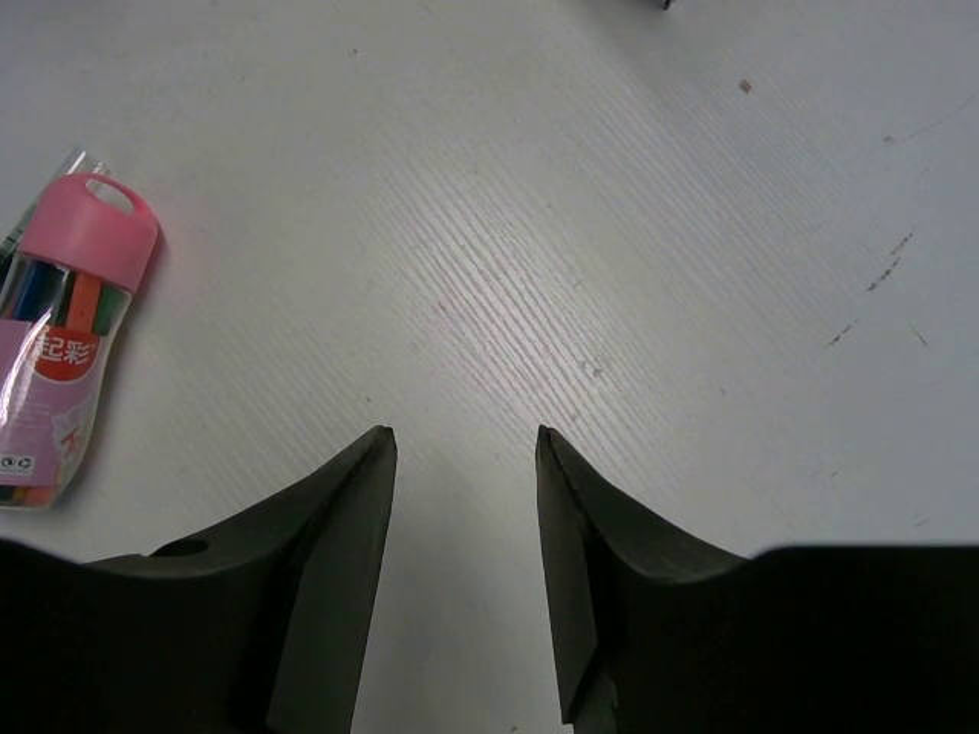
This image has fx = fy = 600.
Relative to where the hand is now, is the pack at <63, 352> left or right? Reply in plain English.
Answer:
My answer: left.
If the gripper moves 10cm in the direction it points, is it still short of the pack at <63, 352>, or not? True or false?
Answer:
false
